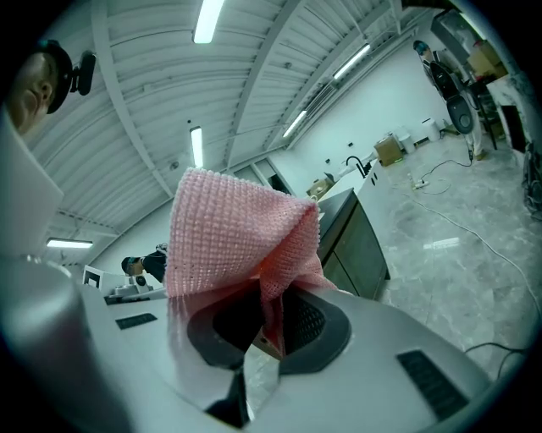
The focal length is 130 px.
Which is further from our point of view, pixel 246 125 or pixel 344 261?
pixel 246 125

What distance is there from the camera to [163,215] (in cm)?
269.0

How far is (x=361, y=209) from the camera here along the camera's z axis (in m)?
0.61

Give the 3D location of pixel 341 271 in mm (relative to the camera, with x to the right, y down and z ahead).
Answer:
(266, 228, 429)

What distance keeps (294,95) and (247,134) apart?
1617mm

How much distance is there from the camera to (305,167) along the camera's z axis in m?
4.76

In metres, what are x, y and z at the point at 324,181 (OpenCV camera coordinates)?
(1.388, -0.838, 3.190)

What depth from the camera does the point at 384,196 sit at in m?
1.34

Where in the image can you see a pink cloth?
[240,227]

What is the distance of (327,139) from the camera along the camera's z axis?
4034 mm

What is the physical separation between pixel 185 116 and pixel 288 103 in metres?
2.64

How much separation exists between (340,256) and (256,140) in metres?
4.20

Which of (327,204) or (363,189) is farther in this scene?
(363,189)

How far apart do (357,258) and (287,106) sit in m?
3.98

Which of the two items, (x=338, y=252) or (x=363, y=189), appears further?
(x=363, y=189)

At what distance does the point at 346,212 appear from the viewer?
1.727 ft

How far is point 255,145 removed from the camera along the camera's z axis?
3.95 metres

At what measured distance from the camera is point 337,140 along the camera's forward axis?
3838 mm
